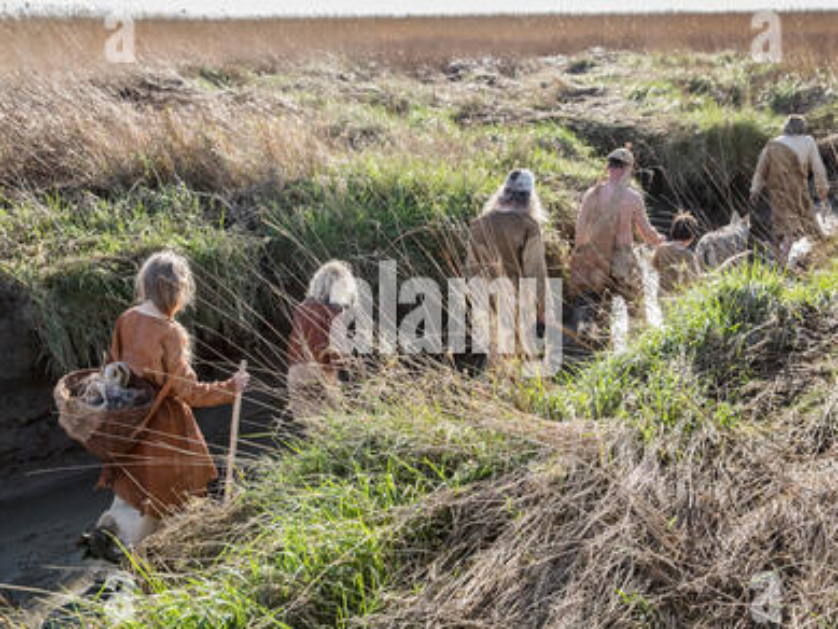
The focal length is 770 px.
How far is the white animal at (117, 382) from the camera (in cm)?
359.5
